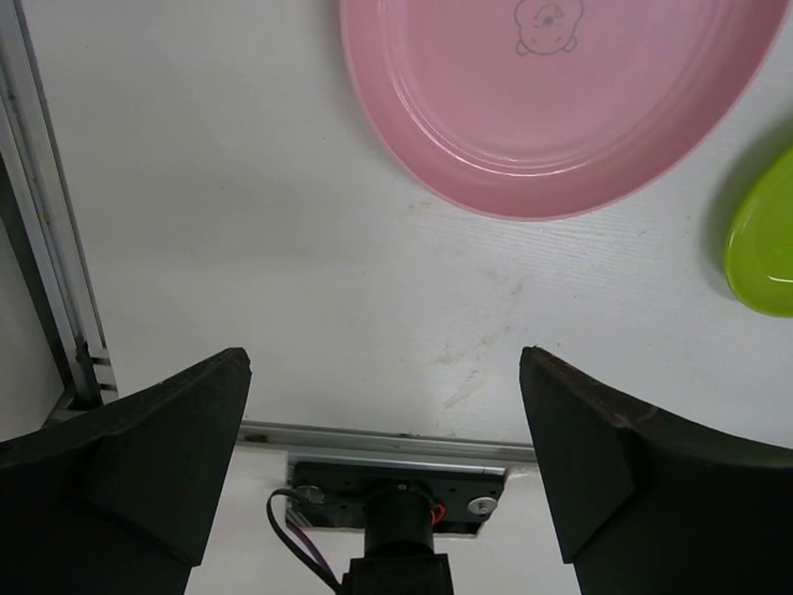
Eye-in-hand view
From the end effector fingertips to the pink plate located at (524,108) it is 18 cm.
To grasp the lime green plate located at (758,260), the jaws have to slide right.
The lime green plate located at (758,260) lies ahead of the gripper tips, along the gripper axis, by 14 cm.
